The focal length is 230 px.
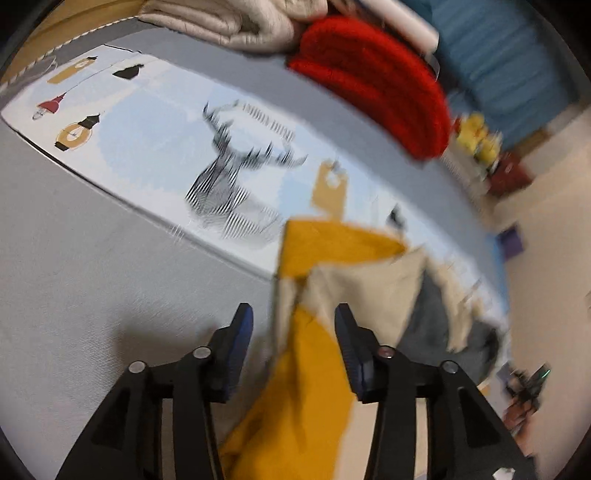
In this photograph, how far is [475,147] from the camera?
2.898 feet

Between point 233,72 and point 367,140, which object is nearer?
point 233,72

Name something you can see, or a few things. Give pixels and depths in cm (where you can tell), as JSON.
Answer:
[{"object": "mustard-and-beige garment", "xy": [332, 273]}, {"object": "printed cover", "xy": [155, 147], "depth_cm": 22.0}]

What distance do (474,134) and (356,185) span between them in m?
1.187

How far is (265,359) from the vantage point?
200 millimetres

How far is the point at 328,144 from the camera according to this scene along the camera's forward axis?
0.403m

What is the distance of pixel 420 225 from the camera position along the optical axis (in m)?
0.468

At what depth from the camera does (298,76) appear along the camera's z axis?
48.7 cm

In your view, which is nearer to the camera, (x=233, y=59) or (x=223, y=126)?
(x=223, y=126)

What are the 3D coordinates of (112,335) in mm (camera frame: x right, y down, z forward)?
(-157, 73, 138)

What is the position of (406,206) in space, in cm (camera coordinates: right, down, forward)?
(25.3, -9.7, 46.5)

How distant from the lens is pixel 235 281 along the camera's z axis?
21.7 centimetres

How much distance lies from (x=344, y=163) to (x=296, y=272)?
0.266 metres

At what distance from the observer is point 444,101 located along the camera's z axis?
422 millimetres

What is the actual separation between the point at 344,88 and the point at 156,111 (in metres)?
0.483

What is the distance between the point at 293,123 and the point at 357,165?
15.1 centimetres

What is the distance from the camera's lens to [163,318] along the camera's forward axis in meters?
0.170

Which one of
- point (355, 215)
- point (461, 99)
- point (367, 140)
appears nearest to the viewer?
point (355, 215)
